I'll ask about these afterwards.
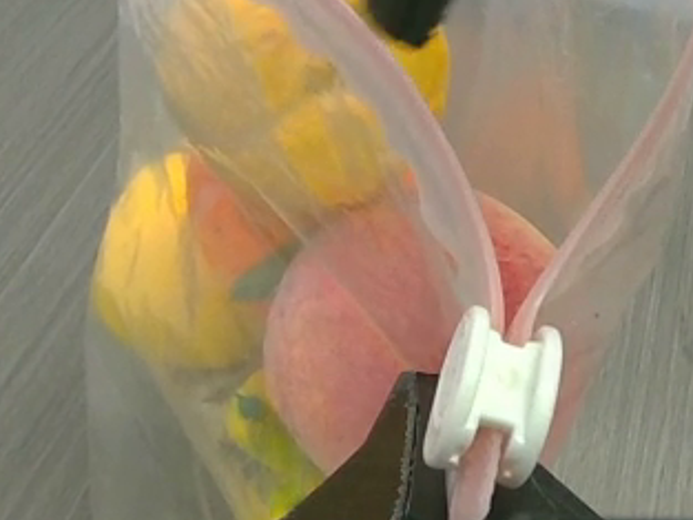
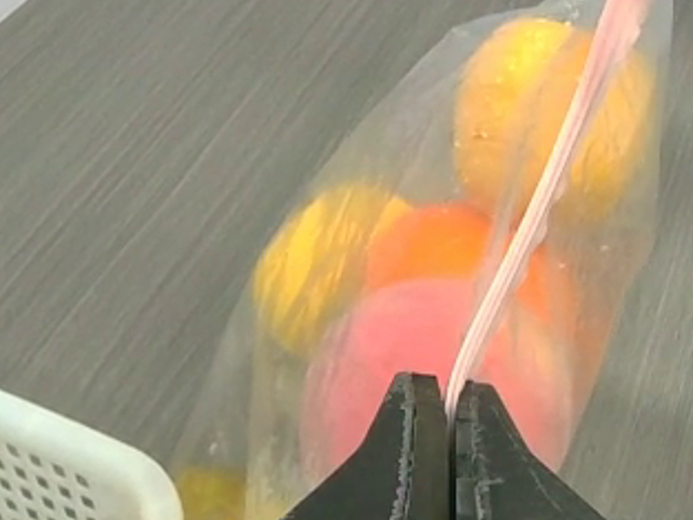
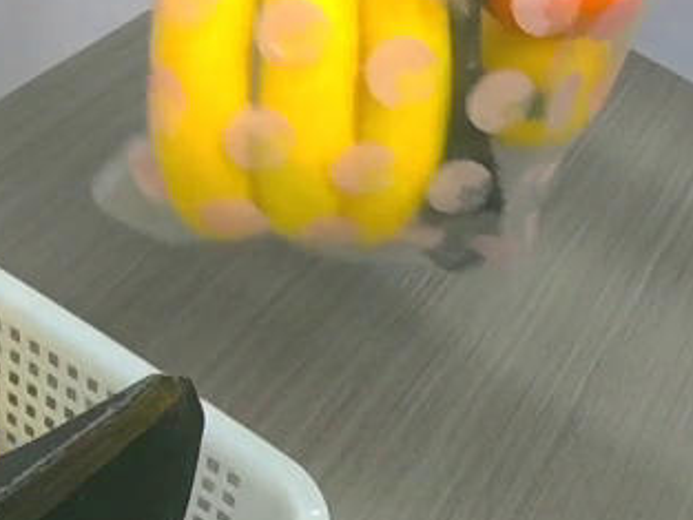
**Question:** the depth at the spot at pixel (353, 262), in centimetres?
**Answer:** 55.0

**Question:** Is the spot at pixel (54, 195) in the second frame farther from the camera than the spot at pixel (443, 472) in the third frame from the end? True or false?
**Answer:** True.

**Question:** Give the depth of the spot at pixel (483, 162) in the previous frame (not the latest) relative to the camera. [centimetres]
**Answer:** 24.6

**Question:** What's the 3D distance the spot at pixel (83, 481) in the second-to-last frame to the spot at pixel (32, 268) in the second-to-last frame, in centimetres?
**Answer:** 21.2

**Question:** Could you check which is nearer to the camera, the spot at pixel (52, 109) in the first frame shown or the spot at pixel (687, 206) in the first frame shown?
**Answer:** spot at pixel (687, 206) in the first frame shown

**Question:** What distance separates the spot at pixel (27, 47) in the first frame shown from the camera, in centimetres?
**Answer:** 61.4

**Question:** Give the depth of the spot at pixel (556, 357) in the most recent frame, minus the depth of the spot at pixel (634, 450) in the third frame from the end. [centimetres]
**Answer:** 12.9

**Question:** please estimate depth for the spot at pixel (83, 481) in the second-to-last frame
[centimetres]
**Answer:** 33.9

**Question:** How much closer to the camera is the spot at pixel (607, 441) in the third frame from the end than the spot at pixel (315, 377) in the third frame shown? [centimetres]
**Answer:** 9.9

